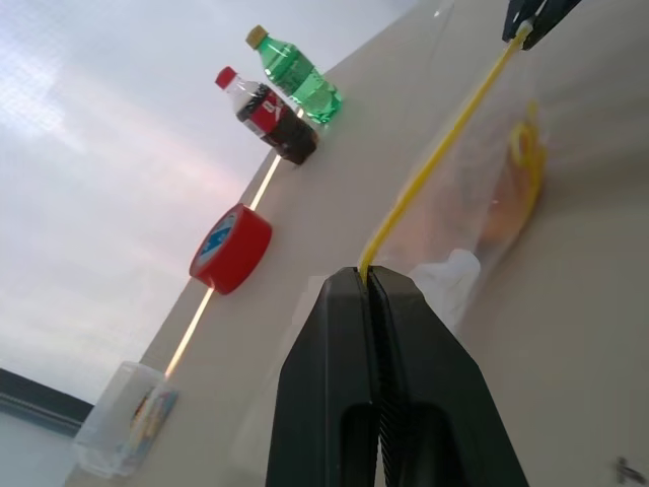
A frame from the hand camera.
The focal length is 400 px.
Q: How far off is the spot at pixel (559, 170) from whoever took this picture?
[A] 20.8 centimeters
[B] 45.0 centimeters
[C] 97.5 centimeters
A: A
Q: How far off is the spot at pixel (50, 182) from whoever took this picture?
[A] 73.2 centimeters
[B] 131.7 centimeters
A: A
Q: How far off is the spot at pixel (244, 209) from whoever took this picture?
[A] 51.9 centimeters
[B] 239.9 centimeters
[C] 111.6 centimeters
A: A
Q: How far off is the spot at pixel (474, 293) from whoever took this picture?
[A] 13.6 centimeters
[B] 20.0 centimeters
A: B
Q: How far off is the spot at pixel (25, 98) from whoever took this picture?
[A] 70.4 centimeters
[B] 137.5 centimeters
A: A
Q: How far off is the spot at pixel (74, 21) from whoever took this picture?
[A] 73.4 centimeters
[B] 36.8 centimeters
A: A
